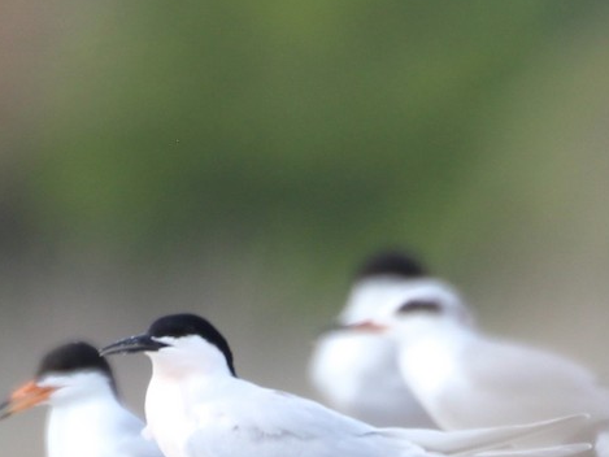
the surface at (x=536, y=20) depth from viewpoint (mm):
1127
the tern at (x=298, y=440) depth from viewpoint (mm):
1750
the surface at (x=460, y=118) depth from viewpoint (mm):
1189
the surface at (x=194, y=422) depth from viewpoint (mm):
1779
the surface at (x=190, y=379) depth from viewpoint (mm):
1815
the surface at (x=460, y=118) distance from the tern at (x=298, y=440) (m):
0.581
